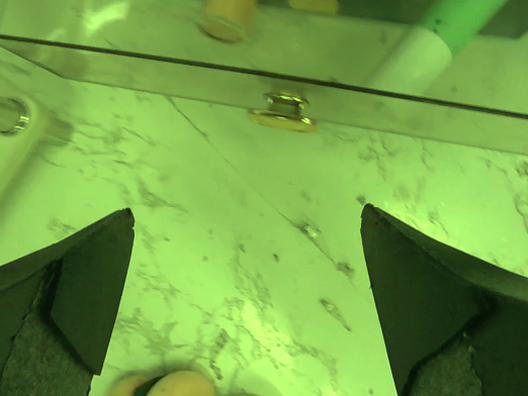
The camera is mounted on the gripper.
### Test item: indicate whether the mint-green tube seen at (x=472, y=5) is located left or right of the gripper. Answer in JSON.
{"value": "right"}

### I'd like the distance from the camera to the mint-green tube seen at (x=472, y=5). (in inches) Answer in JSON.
{"value_in": 8.6}

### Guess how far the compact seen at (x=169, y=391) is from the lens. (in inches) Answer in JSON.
{"value_in": 11.9}

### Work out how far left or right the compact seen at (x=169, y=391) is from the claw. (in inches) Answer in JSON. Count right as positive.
{"right_in": -2.4}

